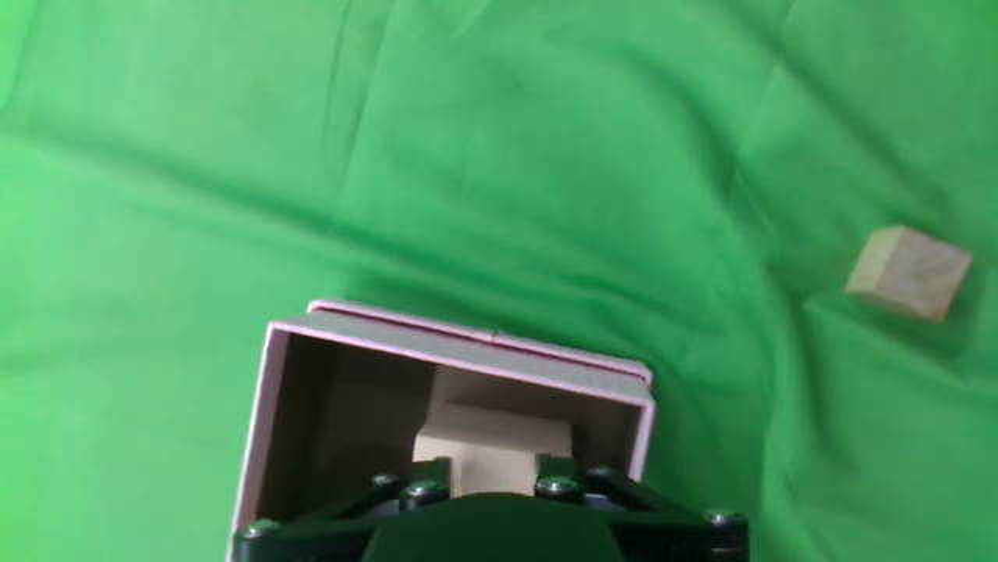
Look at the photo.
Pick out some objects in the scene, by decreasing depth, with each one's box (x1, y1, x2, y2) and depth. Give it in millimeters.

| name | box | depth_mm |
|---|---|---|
| white box | [232, 301, 655, 532] | 336 |
| green cloth | [0, 0, 998, 562] | 325 |

